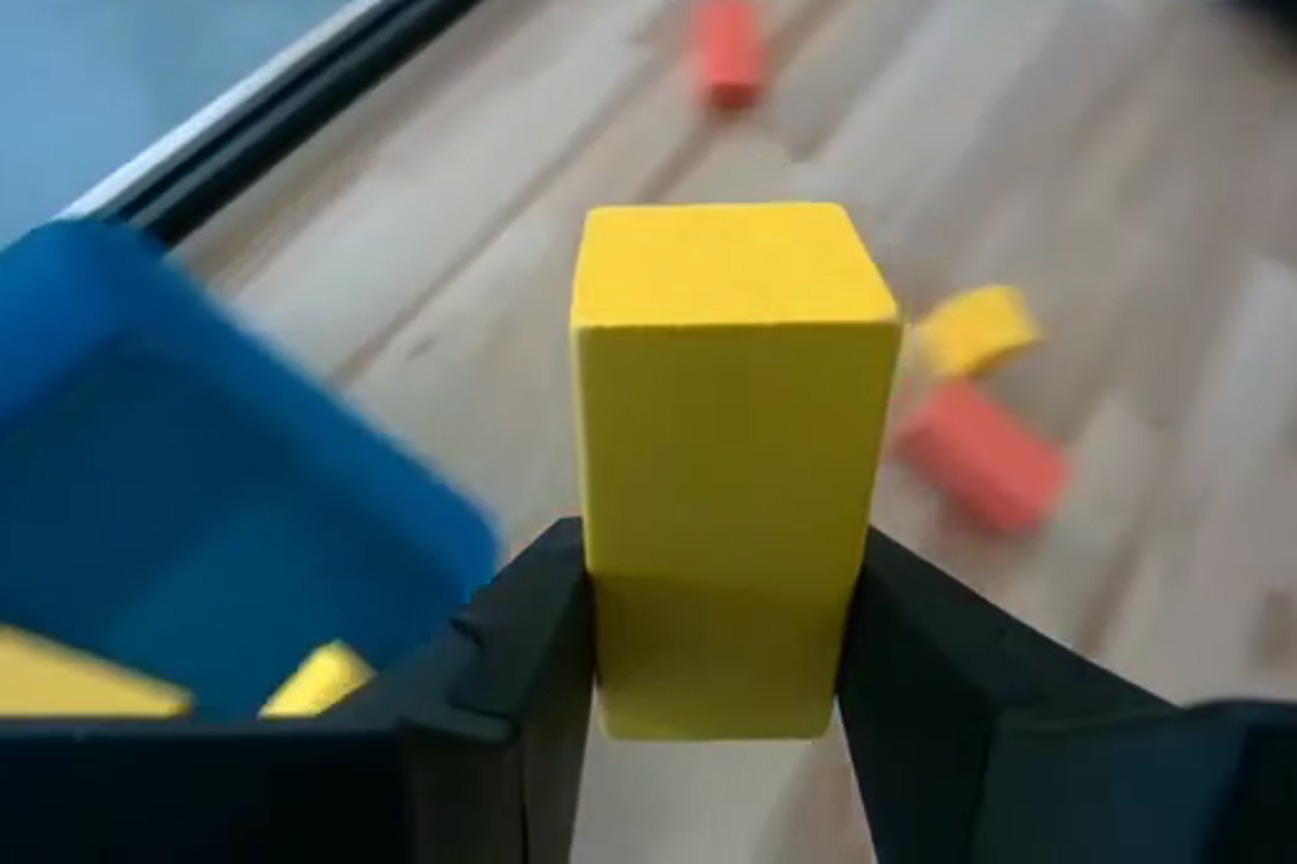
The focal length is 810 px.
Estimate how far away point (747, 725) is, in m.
0.097
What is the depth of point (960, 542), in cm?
34.3
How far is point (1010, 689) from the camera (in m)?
0.064
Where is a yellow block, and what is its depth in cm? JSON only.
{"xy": [734, 314], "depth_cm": 7.1}
